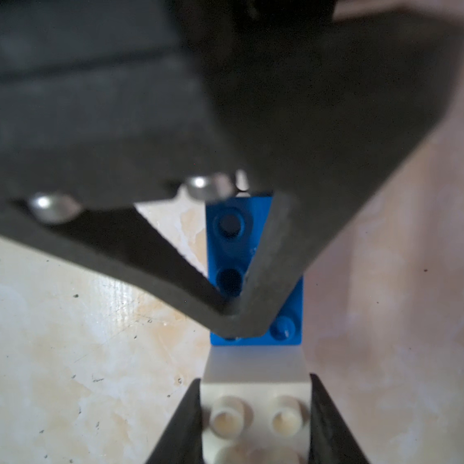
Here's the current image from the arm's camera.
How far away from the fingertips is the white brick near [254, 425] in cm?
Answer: 1.6 cm
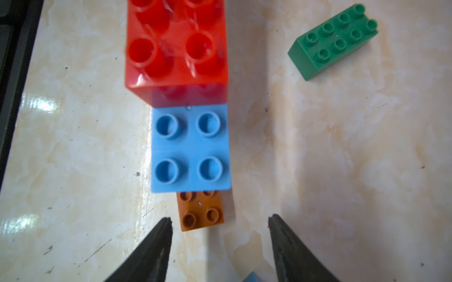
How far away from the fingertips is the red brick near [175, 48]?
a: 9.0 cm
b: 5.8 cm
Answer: a
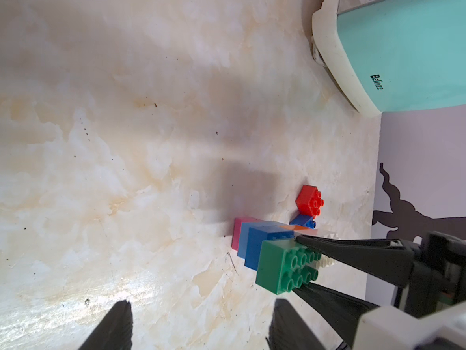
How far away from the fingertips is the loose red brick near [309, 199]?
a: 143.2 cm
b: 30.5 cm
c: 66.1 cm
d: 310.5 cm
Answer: b
